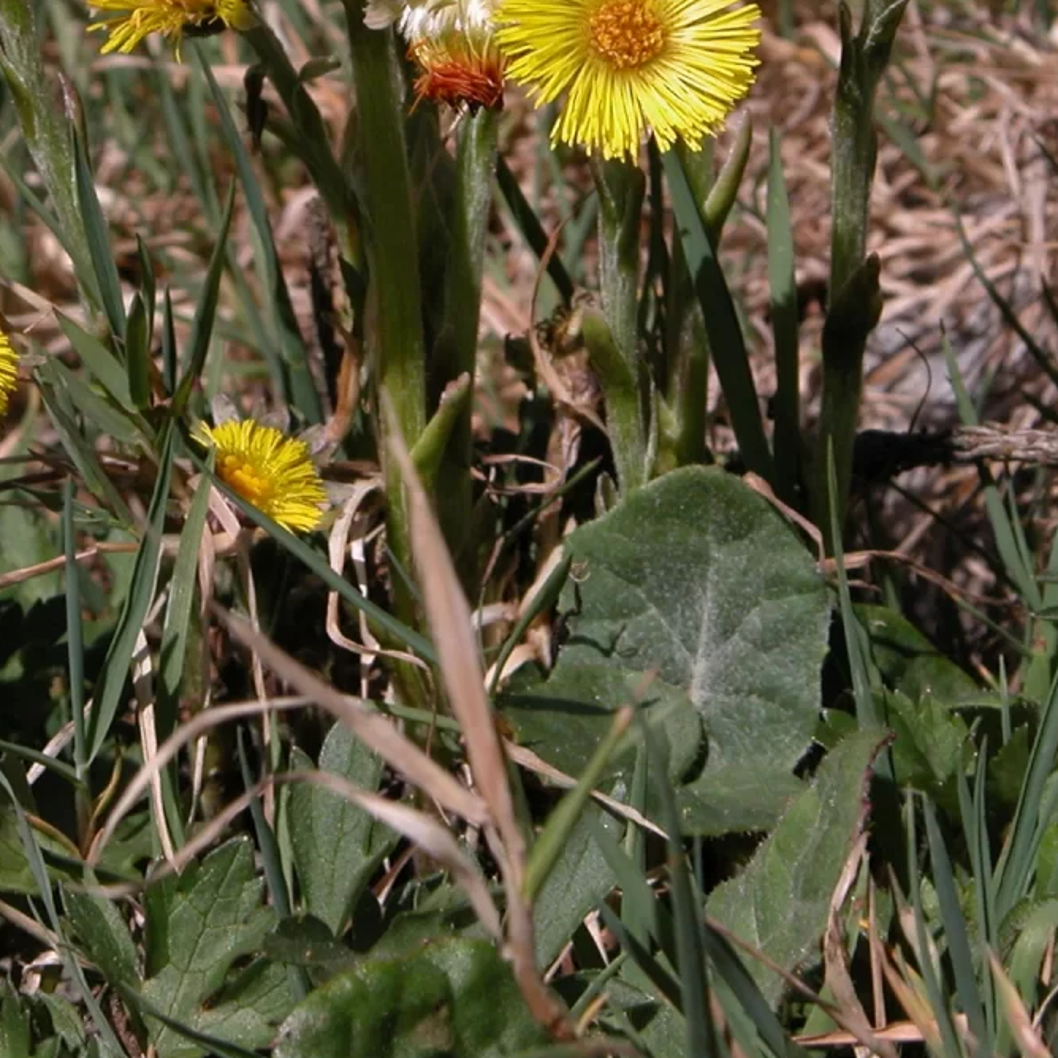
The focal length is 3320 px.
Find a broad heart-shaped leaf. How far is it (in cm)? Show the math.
Pixel: (696, 621)
Edges: (616, 507), (794, 762)
Apparent span = sqrt((794 - 616)^2 + (762 - 507)^2) = 311 px
Physical span: about 3.2 cm
Distance = focal length * physical span / apparent span = 3320 * 3.2 / 311 = 34.2 cm
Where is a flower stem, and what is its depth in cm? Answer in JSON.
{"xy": [854, 241], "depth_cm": 34.1}
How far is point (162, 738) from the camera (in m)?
0.347
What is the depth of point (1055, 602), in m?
0.357
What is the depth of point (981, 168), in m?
0.457
